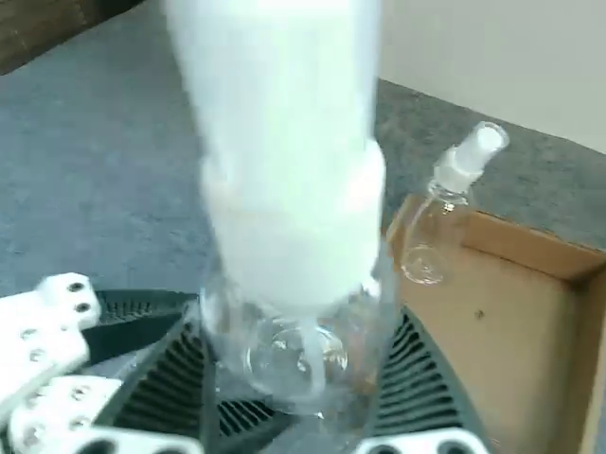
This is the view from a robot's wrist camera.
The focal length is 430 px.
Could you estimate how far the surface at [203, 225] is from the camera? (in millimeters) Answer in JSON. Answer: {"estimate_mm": 373}
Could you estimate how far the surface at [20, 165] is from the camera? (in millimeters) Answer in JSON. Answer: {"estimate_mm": 430}
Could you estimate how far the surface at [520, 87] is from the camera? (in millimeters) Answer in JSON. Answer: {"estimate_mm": 414}
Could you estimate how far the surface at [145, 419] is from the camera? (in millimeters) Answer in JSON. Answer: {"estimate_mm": 79}
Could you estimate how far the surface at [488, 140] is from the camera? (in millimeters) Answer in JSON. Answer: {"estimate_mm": 225}
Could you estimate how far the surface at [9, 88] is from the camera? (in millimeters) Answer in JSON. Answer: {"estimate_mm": 508}
